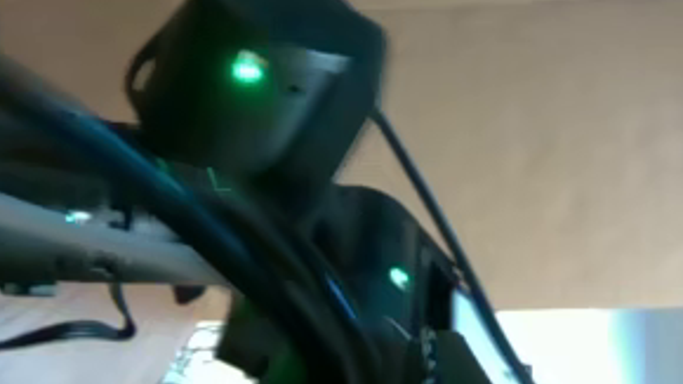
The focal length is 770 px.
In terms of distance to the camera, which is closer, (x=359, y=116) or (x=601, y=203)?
(x=359, y=116)

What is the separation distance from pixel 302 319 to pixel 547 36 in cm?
84.8

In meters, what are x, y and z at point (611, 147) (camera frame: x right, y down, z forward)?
(0.327, -0.054, 0.908)

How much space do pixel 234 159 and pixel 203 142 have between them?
0.034 feet

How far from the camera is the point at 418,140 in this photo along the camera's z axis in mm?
935

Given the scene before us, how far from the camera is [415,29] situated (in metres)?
0.90

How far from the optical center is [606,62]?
34.53 inches

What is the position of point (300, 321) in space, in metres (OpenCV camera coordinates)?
(-0.005, 0.015, 0.091)

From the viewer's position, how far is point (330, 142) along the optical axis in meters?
0.24

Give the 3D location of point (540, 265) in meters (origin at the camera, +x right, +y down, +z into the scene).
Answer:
(0.250, 0.090, 0.962)

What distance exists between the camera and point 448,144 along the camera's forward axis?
0.93m

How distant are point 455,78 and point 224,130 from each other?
71.1cm

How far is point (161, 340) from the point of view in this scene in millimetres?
921

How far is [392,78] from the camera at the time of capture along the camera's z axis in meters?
0.92

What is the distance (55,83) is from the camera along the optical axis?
2.240 ft

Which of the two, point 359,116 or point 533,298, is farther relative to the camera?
point 533,298

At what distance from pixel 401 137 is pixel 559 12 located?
24.0 centimetres

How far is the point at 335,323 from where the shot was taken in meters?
0.09

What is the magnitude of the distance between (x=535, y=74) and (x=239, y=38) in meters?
0.73

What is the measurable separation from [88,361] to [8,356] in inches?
5.03
